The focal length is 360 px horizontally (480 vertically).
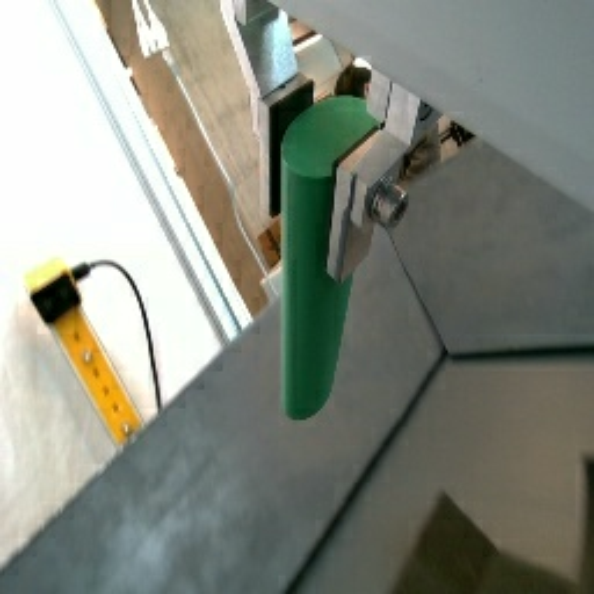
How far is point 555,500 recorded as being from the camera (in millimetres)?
240

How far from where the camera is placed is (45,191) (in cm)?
46.6

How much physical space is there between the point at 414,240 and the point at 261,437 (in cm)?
30.4

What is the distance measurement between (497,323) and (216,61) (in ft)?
10.477

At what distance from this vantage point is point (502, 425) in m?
0.313

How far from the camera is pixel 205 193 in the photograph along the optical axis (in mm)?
2612

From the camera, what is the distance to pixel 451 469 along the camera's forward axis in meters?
0.314

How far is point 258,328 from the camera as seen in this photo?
477 millimetres

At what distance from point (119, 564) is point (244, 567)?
11.6cm

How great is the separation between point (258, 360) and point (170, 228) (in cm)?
20.0

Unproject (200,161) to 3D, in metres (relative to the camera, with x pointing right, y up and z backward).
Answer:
(-0.653, 0.760, -2.651)

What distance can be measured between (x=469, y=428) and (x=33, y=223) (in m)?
0.532

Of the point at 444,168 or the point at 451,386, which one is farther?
the point at 444,168

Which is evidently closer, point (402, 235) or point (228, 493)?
point (228, 493)

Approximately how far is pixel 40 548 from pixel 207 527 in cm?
15.8

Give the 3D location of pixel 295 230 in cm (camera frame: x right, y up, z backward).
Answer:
(0.2, 1.9, -13.3)

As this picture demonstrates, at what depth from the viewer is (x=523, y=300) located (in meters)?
0.366

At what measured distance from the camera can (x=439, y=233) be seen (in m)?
0.482

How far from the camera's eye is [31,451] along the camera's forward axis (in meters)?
0.423

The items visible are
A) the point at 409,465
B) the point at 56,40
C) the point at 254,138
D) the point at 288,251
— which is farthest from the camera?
the point at 254,138

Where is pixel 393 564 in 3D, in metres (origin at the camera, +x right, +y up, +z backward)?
(0.080, -0.155, -0.280)

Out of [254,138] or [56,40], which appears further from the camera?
[254,138]

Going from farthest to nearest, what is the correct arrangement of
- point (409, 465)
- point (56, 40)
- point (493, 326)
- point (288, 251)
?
point (56, 40), point (493, 326), point (409, 465), point (288, 251)
